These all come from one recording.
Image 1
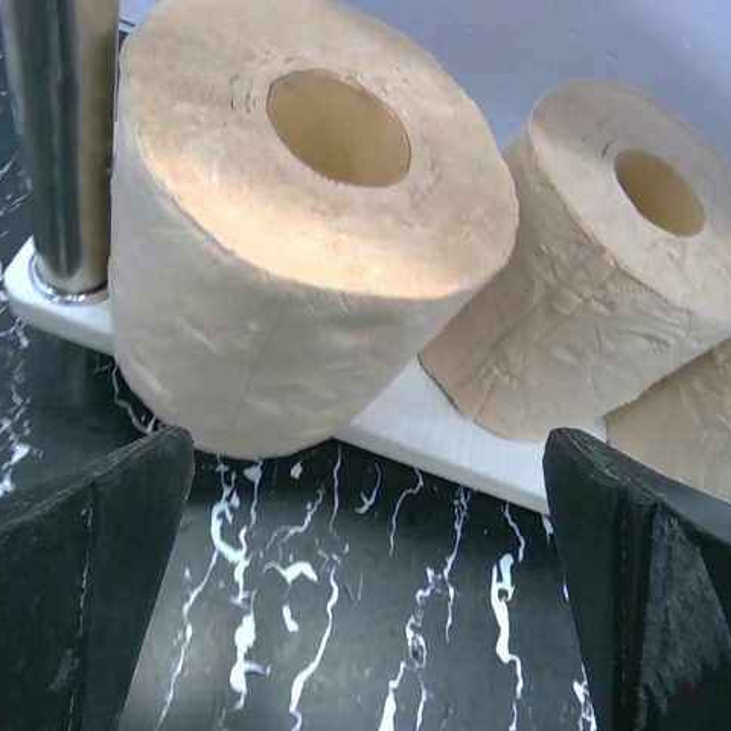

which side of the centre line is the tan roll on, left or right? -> Right.
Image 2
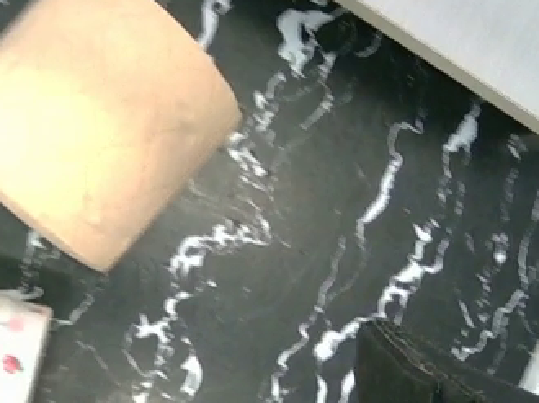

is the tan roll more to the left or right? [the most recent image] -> Left.
